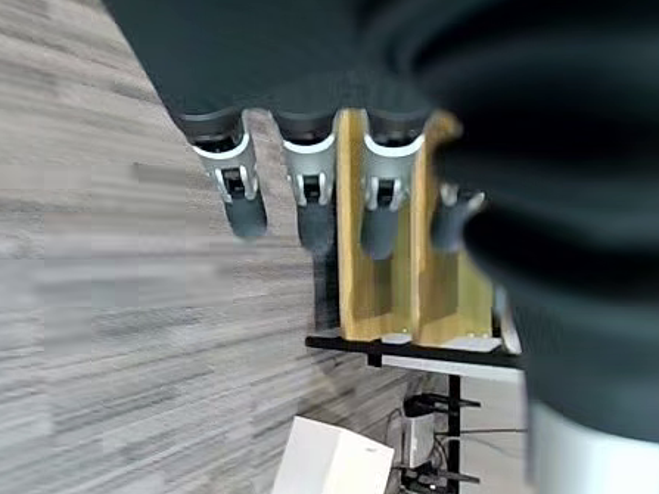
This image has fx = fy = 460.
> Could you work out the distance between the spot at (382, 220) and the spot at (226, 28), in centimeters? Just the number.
9.8
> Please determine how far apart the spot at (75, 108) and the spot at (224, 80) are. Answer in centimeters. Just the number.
71.8
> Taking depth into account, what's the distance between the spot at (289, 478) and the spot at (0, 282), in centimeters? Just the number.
65.9
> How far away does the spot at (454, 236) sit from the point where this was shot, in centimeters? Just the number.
15.0
